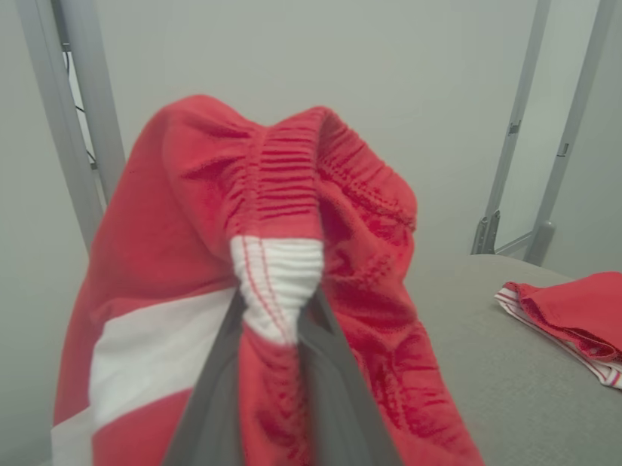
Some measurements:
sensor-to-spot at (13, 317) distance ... 44.5 cm.
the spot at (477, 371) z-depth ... 38.4 cm.
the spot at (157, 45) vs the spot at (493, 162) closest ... The spot at (157, 45).
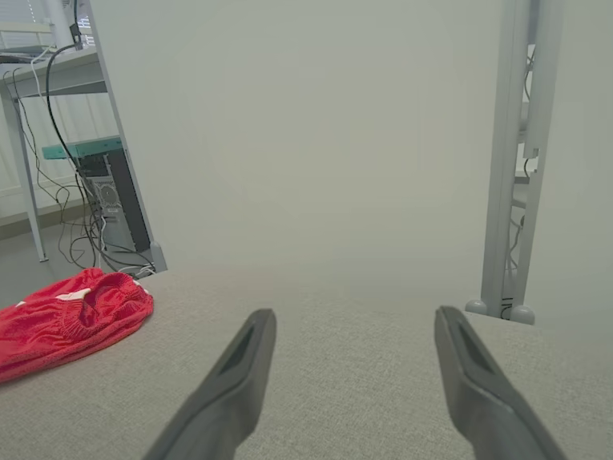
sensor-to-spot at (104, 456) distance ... 26.4 cm.
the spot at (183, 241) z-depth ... 115.7 cm.
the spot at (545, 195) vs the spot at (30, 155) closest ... The spot at (545, 195).
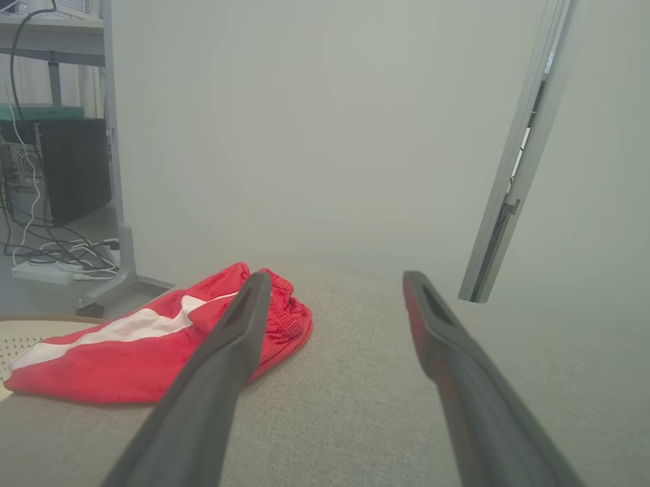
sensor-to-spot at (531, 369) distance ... 34.6 cm.
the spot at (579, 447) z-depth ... 25.4 cm.
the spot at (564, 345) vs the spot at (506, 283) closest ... The spot at (564, 345).
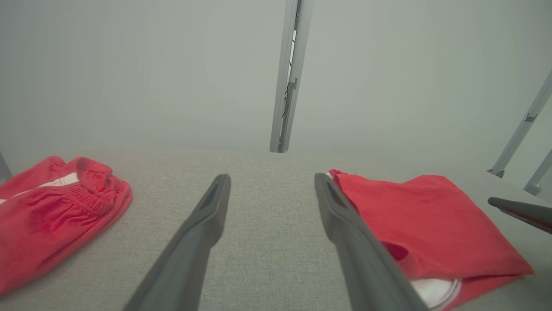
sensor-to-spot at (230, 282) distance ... 20.1 cm.
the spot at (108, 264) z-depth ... 20.1 cm.
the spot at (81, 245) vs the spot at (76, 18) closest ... The spot at (81, 245).
